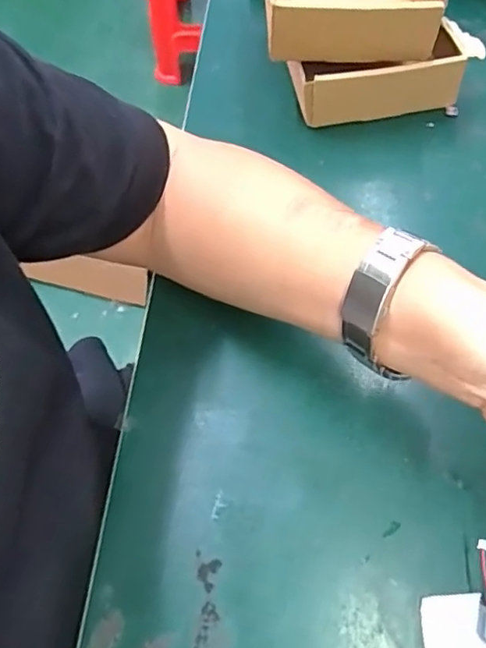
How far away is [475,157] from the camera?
17.74 inches

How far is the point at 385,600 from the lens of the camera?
12.88 inches

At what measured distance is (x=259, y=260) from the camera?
0.306 meters

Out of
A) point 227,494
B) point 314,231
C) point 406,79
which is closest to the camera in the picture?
point 314,231

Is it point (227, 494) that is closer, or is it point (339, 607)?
point (339, 607)

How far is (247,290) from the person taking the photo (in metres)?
0.321

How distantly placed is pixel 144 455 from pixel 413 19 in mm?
358

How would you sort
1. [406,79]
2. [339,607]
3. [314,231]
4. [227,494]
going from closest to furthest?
[314,231], [339,607], [227,494], [406,79]

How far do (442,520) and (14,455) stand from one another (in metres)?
0.233

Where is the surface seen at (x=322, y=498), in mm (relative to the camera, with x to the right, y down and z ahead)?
(51, 102, 356)

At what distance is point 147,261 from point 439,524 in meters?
0.237

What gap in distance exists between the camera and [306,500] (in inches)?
14.03

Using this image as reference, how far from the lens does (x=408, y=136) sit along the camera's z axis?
47.1 cm

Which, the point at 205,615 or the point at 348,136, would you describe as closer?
the point at 205,615

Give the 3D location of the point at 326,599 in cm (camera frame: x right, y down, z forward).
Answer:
(5.0, 14.9, 33.2)

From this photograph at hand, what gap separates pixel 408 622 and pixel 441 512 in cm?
6.1

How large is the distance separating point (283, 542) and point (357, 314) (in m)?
0.154

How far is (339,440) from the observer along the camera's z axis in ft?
1.213

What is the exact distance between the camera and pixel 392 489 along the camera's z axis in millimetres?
352

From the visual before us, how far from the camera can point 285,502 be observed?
0.358 meters

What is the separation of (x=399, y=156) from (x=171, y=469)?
0.297 m

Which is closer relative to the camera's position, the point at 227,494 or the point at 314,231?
the point at 314,231

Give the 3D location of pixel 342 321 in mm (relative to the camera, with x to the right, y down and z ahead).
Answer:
(52, -2, 284)
